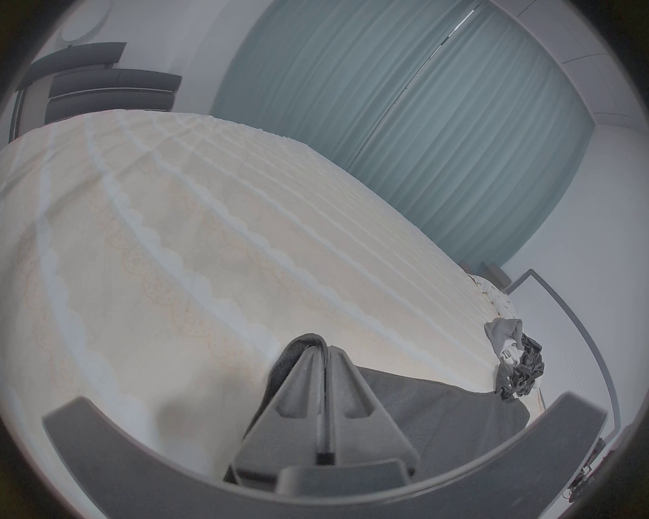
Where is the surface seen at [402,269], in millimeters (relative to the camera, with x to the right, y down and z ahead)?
(160, 18, 335)

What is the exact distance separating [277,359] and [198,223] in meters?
0.131

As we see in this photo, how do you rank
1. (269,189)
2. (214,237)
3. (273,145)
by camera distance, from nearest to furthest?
(214,237) → (269,189) → (273,145)

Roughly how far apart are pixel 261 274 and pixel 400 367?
0.157 metres

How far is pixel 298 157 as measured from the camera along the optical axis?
590 mm

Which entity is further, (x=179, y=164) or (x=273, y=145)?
(x=273, y=145)

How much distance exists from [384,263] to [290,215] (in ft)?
0.583

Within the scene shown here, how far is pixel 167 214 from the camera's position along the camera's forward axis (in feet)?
0.391

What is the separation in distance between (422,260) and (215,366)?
0.565m

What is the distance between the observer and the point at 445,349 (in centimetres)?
21.3

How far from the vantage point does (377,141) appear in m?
1.190

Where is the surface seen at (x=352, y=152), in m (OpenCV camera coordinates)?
(0.242, -0.878, 1.283)

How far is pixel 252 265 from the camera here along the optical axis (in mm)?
140

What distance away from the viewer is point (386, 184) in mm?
1322

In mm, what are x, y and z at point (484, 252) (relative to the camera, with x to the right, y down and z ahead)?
(1552, -69, 1318)

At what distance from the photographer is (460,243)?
1.350 meters

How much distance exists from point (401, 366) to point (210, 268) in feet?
0.623

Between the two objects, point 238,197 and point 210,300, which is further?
point 238,197

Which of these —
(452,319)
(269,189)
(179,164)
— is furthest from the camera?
(452,319)

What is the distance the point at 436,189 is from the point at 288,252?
4.979 feet

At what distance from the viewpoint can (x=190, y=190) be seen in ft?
0.511

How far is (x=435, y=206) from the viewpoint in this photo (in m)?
1.273

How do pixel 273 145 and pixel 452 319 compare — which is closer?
pixel 452 319
